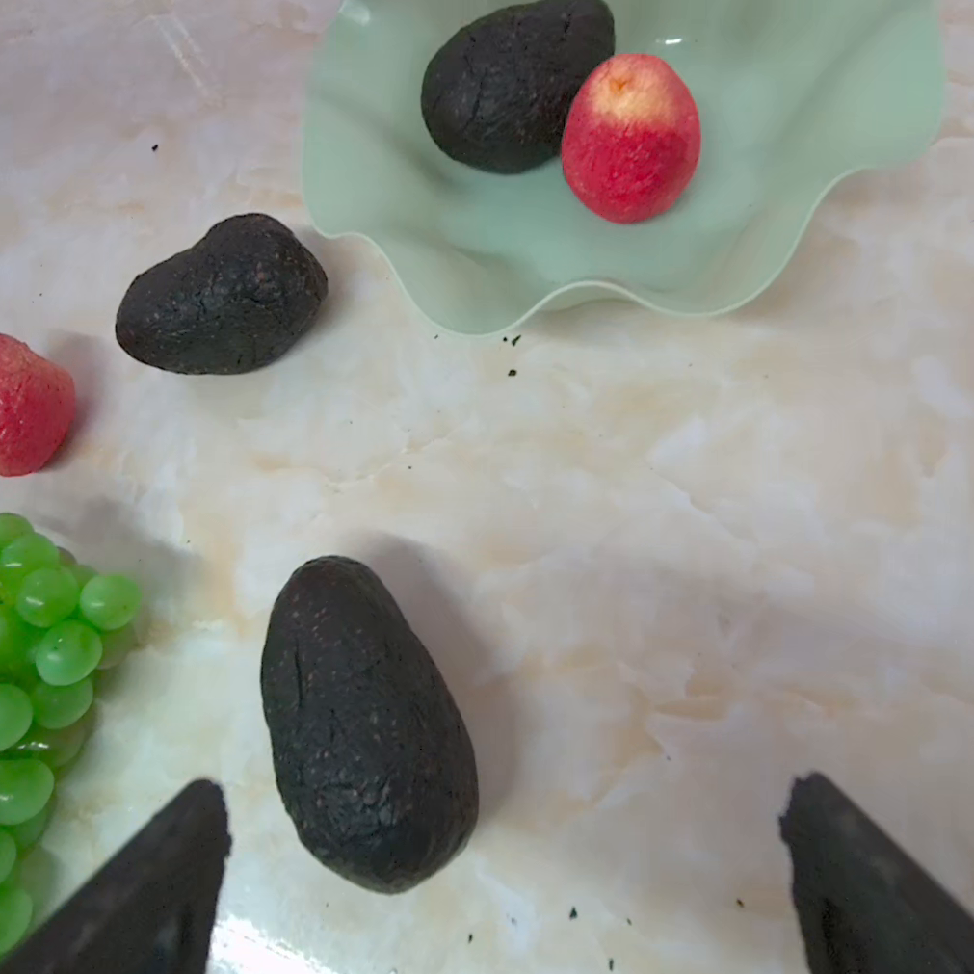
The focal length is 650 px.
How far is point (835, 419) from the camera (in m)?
0.22
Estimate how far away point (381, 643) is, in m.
0.18
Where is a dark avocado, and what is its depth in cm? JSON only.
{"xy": [512, 80], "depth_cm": 25.1}
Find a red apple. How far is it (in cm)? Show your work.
Pixel: (629, 138)
Edges: (567, 122), (699, 155)
Span in pixels = √((699 − 567)² + (155 − 122)²) = 136 px
True span ≈ 5.1 cm
Depth = focal length × true span / span in pixels = 650 × 5.1 / 136 = 24.4 cm
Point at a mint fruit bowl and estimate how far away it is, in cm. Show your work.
Pixel: (831, 15)
Edges: (303, 101), (943, 101)
Span in pixels = 943 − 303 = 640 px
True span ≈ 21.7 cm
Depth = focal length × true span / span in pixels = 650 × 21.7 / 640 = 22.0 cm
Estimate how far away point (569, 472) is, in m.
0.24
